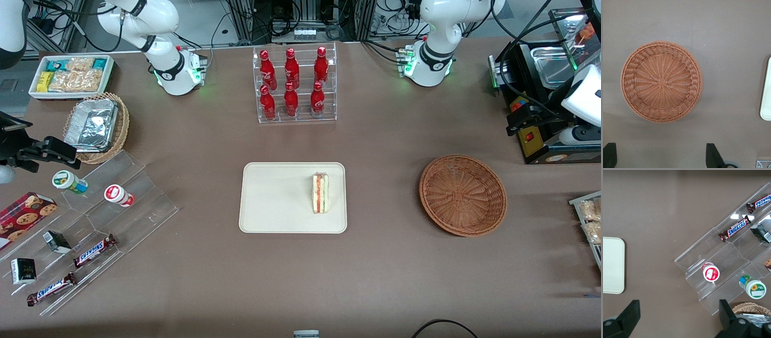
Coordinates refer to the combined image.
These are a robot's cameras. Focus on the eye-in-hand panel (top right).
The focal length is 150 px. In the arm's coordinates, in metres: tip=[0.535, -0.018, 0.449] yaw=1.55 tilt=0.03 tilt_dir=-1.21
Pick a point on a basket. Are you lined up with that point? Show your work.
Basket: pixel (661, 81)
Spot straight below the gripper: (673, 90)
Offset right in the image: about -0.048 m
Offset up in the image: about 0.033 m
Image right, in the arm's axes = (cos(yaw), sin(yaw)) = (cos(1.55), sin(1.55)) = (0.021, 1.000)
Image up, in the arm's axes = (-sin(yaw), cos(yaw)) = (-1.000, 0.021)
Move = offset right * image right + offset up * image up = -0.048 * (0.021, 1.000) + 0.033 * (-1.000, 0.021) = (-0.034, -0.047) m
Goal = tip + move = (0.535, -0.018) + (-0.034, -0.047) = (0.501, -0.065) m
Length of the move = sqrt((-0.034)^2 + (-0.047)^2) = 0.058 m
Lined up (within 0.02 m)? 0.058 >= 0.02, so no
